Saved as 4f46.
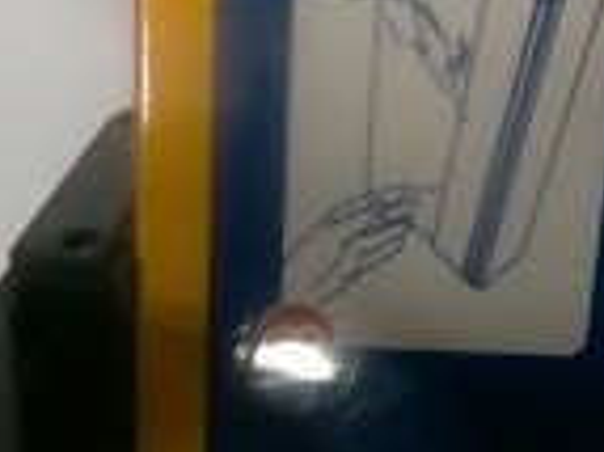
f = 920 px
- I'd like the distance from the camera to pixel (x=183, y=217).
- 7.0cm.
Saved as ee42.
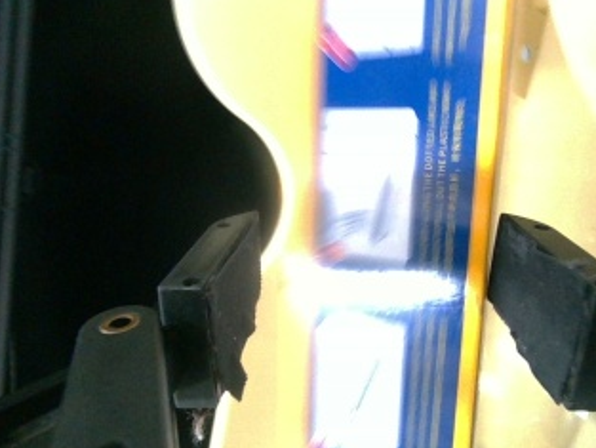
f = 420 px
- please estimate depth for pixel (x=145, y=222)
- 72.9cm.
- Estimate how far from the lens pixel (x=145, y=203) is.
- 72.4cm.
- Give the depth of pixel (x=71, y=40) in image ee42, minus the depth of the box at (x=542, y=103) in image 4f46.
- 66.6cm.
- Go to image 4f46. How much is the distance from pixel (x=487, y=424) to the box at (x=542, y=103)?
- 2.5cm.
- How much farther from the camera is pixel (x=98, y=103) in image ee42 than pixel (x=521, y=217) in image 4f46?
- 66.9cm.
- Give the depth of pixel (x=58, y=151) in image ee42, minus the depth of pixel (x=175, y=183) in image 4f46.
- 69.3cm.
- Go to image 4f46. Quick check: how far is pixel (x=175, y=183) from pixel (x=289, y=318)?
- 1.3cm.
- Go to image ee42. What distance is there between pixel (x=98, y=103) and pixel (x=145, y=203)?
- 18.9cm.
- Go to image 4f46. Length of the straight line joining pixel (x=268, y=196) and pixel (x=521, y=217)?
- 1.9cm.
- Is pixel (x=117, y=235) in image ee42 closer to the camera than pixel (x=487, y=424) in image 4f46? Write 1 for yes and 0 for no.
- 0
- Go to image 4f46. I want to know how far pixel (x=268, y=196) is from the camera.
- 6.8cm.
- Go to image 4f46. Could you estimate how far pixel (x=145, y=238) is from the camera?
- 7.1cm.
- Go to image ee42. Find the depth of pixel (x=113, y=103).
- 72.5cm.
